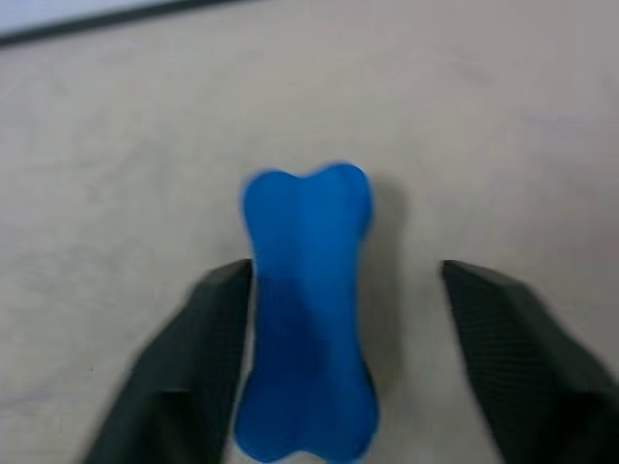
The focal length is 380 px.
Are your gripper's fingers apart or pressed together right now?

Open, with the fingers apart

Which is further off, pixel (156, 275) or the spot at (308, 309)?

pixel (156, 275)

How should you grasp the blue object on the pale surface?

Centre it between your fingers and close gently on its narrower middle.

Is distance camera to pixel (22, 364) smaller than 20 centimeters?

yep

Pixel (381, 301) — depth?

11.1 centimeters

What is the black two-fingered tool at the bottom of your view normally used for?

Gripping and picking up objects

In this image, is pixel (250, 435) over 4 centimeters away from the camera?

yep

